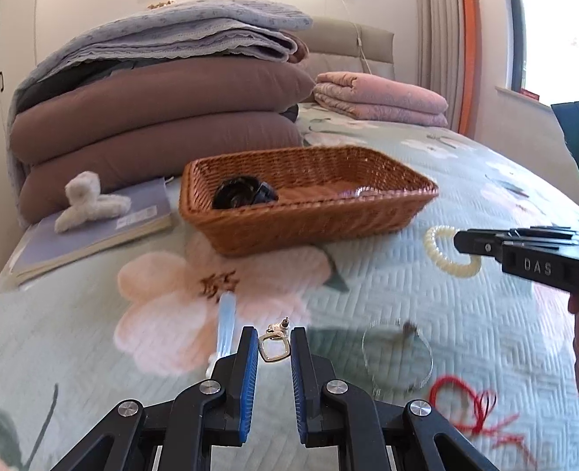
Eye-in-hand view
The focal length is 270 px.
From the lens, the spot at column 418, row 157 is about 25.1 inches away.
From the lens, the spot at column 270, row 216 is about 8.8 inches away.
From the lens, the spot at column 322, row 208 is about 9.3 inches away.
From the lens, the spot at column 92, row 408 is about 4.9 inches away.
